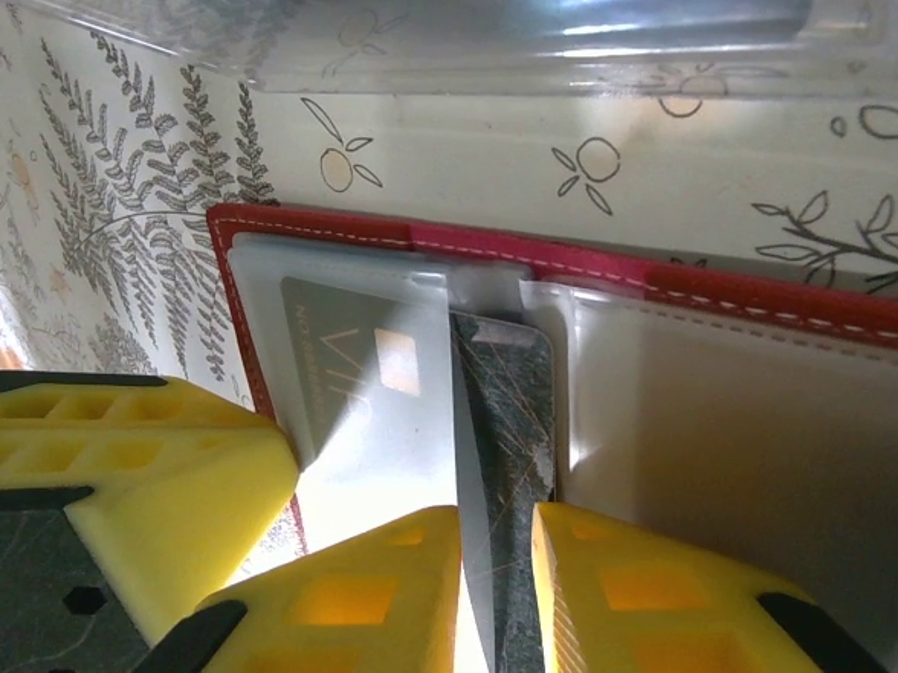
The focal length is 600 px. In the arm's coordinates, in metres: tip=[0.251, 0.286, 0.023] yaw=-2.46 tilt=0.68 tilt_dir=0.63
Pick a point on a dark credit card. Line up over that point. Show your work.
Dark credit card: at (503, 400)
Where the gripper would land: (521, 514)
Offset right in the picture ≈ -0.003 m
Offset up in the picture ≈ 0.020 m
Picture right, in the arm's axes = (cos(yaw), sin(yaw)) = (cos(-2.46), sin(-2.46)) = (-0.777, -0.630)
Picture up, in the arm's axes = (-sin(yaw), cos(yaw)) = (0.630, -0.777)
Move = offset right · picture right + offset up · picture up = -0.003 · (-0.777, -0.630) + 0.020 · (0.630, -0.777) = (0.015, -0.014) m
Goal = tip + move = (0.251, 0.286) + (0.015, -0.014) = (0.266, 0.272) m
Length of the move = √(0.015² + (-0.014)²) = 0.021 m
Lined up to begin with (within 0.02 m)? 0.021 ≥ 0.02, so no
